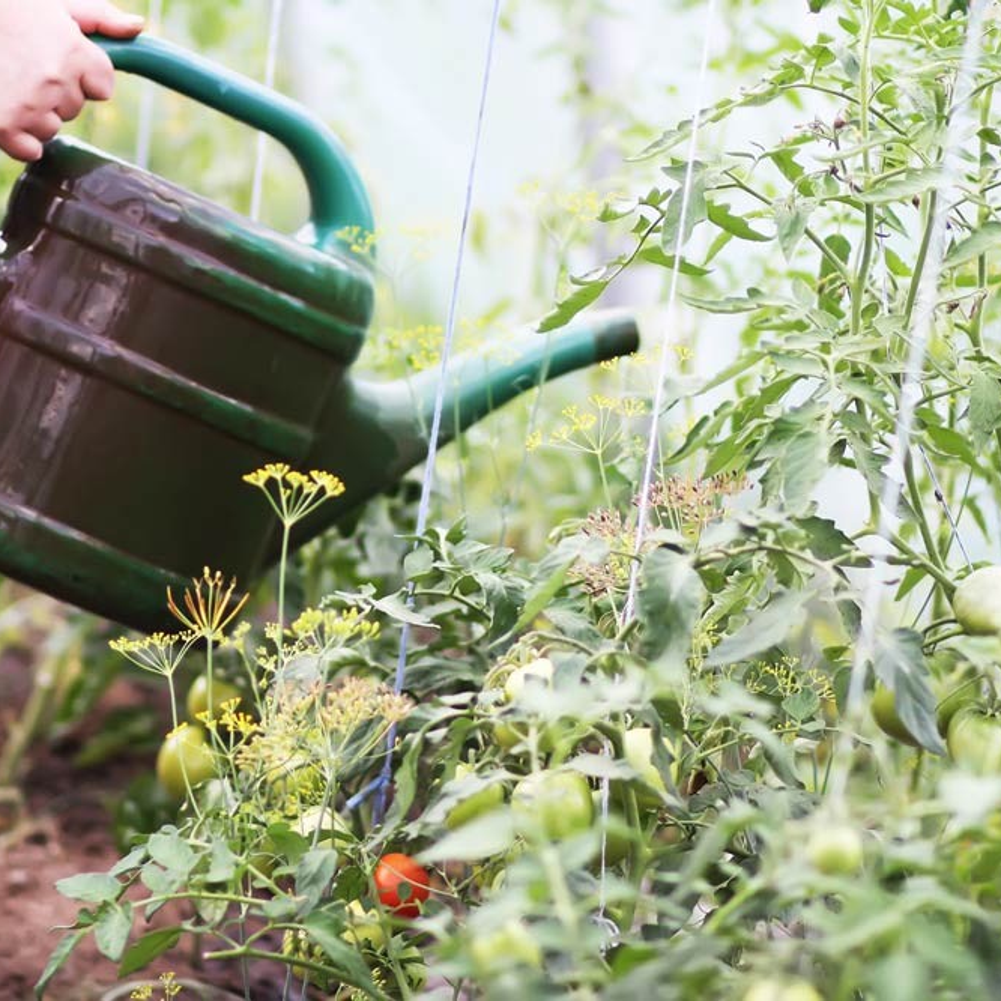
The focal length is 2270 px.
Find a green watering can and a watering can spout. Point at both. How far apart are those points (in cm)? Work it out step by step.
Green watering can: pixel (161, 362), depth ≈ 124.1 cm
Watering can spout: pixel (468, 399), depth ≈ 136.4 cm
Offset in the image plane ≈ 16.6 cm
Depth offset = 136.4 − 124.1 = 12.3 cm
Total distance = √(offset in the image plane² + depth offset²) = √(16.6² + 12.3²) = 20.7 cm
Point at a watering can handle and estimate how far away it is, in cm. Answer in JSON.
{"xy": [215, 93], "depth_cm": 126.0}
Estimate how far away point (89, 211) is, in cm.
123.6
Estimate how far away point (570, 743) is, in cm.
102.9
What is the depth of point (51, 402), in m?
1.244
